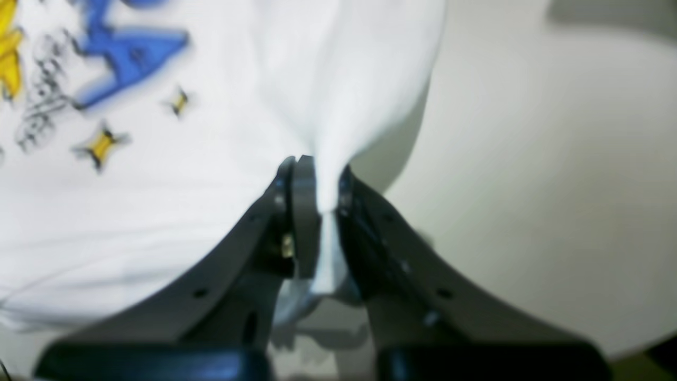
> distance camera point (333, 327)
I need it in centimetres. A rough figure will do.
About 18 cm
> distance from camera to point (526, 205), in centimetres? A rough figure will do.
About 17 cm
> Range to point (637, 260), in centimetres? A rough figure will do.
About 17 cm
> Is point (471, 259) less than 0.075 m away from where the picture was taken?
No
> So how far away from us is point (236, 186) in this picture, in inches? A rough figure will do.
About 6 in
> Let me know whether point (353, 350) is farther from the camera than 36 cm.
No
